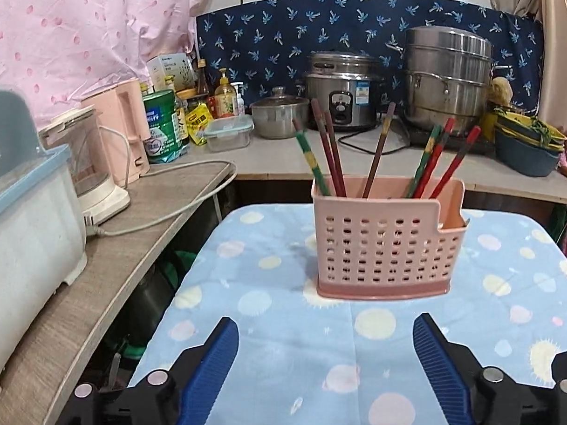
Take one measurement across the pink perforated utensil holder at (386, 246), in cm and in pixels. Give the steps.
Real span: about 15.8 cm
Edges: (389, 177), (389, 299)
Span in pixels = 299 - 177 = 122 px
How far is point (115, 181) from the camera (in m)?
0.510
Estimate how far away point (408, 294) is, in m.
0.368
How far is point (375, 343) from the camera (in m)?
0.314
